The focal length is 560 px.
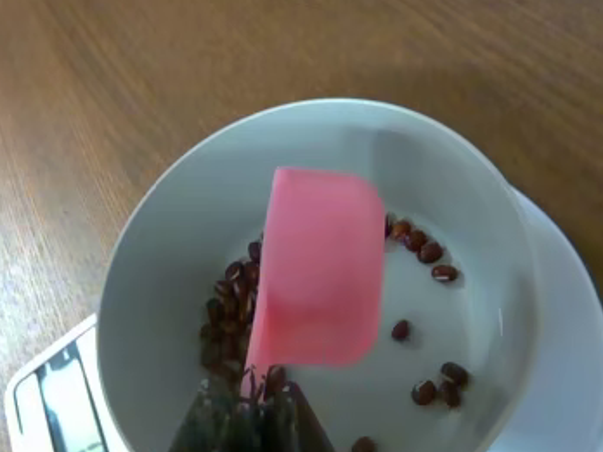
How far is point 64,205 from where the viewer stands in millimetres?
305

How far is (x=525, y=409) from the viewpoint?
0.163m

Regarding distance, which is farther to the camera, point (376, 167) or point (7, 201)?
point (7, 201)

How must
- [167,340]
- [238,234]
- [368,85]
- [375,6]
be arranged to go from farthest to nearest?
[375,6] > [368,85] > [238,234] > [167,340]

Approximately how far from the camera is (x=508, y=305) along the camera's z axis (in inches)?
5.91

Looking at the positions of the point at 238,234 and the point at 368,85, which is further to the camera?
the point at 368,85

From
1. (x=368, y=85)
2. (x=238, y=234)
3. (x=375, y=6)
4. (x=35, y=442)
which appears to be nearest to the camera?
(x=238, y=234)

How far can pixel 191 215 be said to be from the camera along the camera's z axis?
0.185 m

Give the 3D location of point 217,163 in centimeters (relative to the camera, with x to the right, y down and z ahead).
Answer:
(-2.8, -2.0, 18.3)

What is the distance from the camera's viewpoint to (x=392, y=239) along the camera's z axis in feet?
0.637

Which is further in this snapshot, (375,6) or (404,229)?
(375,6)

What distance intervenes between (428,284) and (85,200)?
20.1 cm

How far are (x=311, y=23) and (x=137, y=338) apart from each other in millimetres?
218

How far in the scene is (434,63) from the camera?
0.916ft

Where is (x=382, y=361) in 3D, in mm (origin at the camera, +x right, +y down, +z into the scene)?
(25, 42, 179)

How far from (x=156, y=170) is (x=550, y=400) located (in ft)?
0.703

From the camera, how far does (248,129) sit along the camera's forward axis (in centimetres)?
17.8

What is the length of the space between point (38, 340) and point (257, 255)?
0.457 ft

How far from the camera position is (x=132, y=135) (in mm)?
315

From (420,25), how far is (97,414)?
24.0cm

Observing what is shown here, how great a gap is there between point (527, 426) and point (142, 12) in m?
0.331

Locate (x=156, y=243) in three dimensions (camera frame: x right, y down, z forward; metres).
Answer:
(-0.047, 0.006, 0.178)

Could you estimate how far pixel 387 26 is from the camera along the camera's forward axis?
300mm
